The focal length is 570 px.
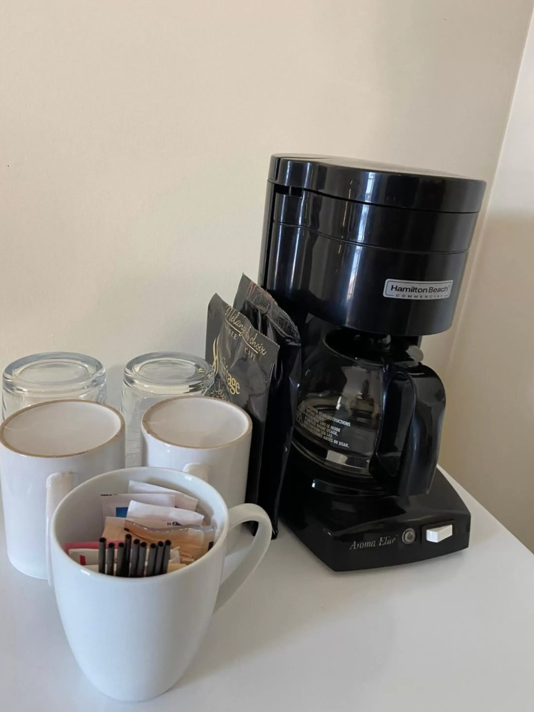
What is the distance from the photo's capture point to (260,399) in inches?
21.9

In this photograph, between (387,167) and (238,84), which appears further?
(238,84)

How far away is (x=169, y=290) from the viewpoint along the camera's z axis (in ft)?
2.41

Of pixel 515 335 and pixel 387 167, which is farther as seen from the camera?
pixel 515 335

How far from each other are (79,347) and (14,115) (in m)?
0.27

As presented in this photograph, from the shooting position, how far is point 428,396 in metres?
0.53

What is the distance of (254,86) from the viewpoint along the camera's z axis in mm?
688

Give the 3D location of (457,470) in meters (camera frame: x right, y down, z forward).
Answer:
(0.35, 0.21, 1.05)

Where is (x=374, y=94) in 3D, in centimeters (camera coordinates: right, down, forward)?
(14, -35, 75)

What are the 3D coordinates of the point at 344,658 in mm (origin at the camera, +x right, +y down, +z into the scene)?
(65, 253, 474)

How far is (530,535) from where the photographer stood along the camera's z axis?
96cm

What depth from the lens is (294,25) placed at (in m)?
0.68

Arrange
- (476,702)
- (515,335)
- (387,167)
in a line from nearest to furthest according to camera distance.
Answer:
(476,702) < (387,167) < (515,335)

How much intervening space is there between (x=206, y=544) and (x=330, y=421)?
0.26 meters

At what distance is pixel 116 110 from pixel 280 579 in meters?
0.54

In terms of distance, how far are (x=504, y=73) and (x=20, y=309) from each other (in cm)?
74

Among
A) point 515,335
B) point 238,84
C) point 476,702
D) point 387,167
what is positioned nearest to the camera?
point 476,702

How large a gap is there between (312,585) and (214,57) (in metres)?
0.59

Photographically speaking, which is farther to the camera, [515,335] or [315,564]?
[515,335]

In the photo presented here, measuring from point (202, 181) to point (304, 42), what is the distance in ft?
0.68

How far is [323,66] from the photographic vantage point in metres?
0.71

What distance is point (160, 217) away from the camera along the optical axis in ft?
2.29

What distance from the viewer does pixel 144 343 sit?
75 centimetres
